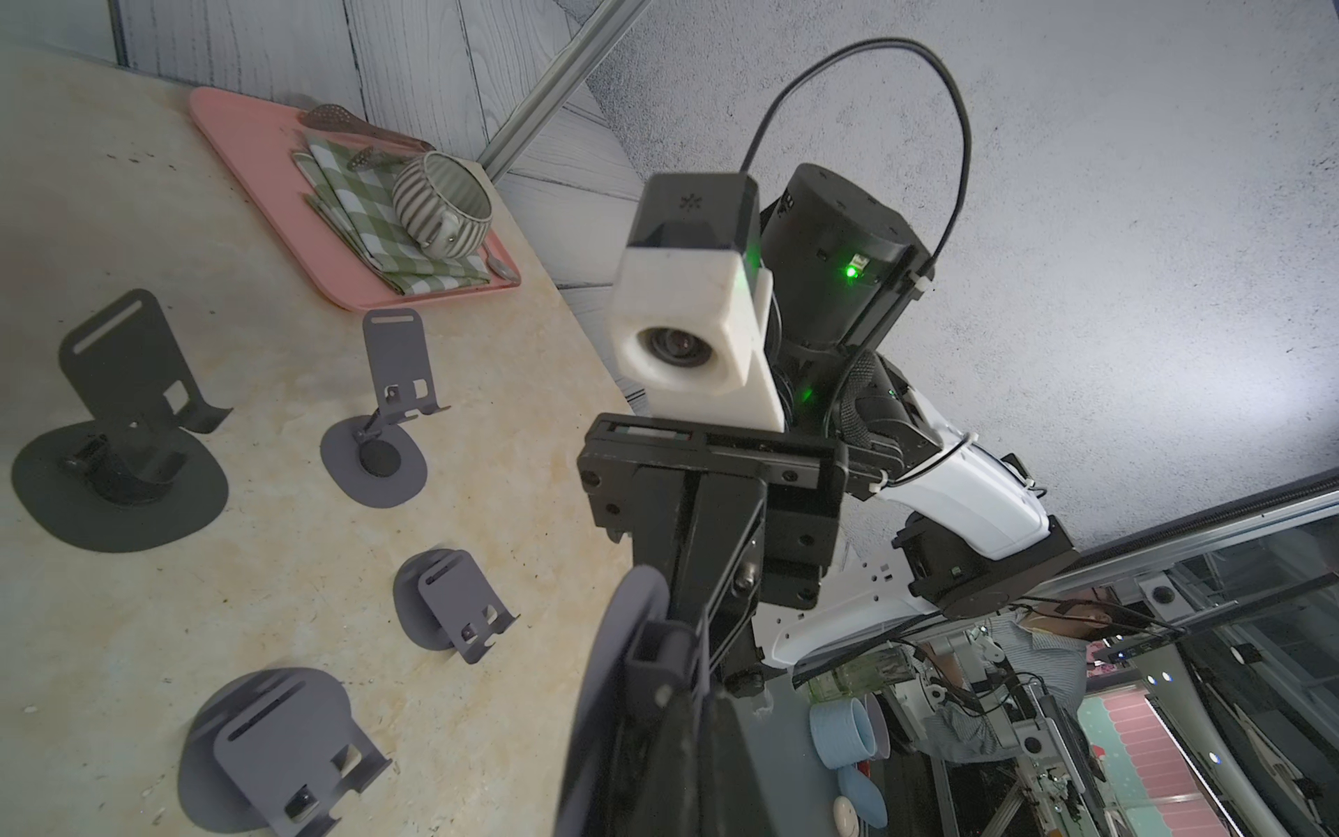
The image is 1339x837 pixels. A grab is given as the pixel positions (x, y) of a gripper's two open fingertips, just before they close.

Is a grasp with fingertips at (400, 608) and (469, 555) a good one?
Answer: Yes

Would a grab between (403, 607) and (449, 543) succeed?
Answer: Yes

